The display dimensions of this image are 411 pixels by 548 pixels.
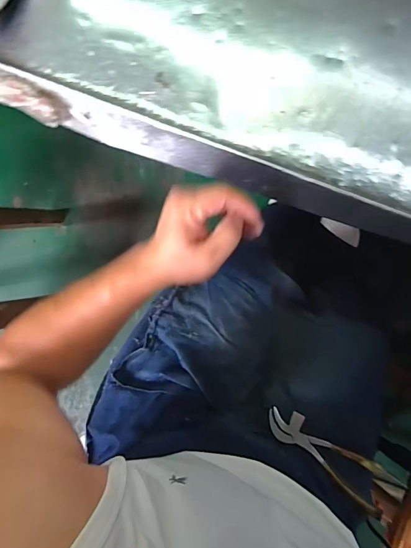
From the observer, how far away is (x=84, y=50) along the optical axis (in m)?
0.411

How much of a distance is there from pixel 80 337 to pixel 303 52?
1.228ft

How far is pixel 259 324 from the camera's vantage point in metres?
0.585

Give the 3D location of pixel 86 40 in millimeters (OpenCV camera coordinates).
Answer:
(-129, -254, 412)

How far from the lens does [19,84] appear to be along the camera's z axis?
16.84 inches

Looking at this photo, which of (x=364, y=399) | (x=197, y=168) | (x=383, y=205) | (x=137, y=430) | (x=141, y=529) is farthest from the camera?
(x=364, y=399)

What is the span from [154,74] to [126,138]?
75 mm

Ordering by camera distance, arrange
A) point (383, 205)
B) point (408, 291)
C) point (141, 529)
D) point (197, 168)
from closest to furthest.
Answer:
point (141, 529) → point (383, 205) → point (197, 168) → point (408, 291)

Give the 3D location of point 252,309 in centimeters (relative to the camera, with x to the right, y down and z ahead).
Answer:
(7.3, 5.4, 58.3)

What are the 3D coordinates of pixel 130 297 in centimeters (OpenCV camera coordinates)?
(-7.5, 2.3, 37.8)

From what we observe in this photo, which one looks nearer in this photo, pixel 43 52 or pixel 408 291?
pixel 43 52

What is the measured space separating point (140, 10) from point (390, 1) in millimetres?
260

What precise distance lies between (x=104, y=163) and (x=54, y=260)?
0.328 m

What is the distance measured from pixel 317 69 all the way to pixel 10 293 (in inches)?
41.50

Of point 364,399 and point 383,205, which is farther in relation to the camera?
point 364,399

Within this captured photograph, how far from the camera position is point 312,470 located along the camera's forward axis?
52.5 centimetres

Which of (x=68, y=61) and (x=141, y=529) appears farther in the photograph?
(x=68, y=61)

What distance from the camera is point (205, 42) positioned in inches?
15.84

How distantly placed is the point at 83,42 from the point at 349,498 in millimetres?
651

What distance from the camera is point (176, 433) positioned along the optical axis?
0.518 m

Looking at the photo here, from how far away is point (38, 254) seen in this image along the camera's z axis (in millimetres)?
1146

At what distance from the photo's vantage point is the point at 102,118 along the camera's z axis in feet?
1.406

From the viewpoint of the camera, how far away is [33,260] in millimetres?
1148
